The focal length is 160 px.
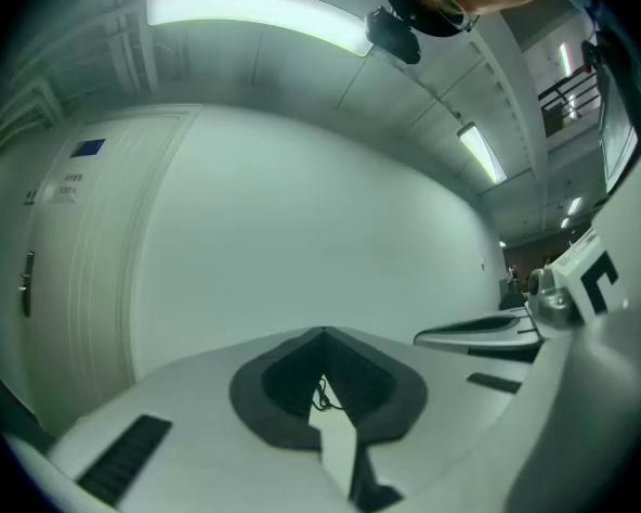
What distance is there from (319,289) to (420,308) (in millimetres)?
678

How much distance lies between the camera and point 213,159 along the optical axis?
0.61 meters

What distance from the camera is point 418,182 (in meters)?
1.29

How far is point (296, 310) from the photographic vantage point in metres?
0.60

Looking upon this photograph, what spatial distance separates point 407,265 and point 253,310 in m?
0.86

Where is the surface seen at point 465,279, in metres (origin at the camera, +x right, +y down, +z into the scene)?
(1.389, 0.235, 1.269)

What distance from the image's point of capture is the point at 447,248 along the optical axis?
121.9 centimetres

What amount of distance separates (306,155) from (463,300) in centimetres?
173.7

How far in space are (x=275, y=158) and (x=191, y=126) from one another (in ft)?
1.71

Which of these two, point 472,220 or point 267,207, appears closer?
point 267,207

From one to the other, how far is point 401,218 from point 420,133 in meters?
0.99

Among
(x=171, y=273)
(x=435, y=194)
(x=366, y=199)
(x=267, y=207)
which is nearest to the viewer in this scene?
(x=171, y=273)

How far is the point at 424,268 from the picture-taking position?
1.00m

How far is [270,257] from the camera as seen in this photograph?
0.61 meters

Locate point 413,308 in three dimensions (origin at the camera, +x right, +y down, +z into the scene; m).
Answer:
(0.540, 0.309, 0.864)

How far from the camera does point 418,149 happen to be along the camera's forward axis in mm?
1322

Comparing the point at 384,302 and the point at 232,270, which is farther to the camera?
the point at 384,302

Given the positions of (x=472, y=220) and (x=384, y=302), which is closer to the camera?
(x=384, y=302)

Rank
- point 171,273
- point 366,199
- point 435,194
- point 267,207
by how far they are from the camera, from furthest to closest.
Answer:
point 435,194 > point 366,199 > point 267,207 > point 171,273

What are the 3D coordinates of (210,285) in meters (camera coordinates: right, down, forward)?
(-0.373, 0.103, 0.494)

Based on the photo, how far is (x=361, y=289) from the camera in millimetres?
752

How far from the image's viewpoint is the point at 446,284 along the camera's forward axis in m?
1.09

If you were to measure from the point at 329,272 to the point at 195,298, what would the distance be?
1.711 ft
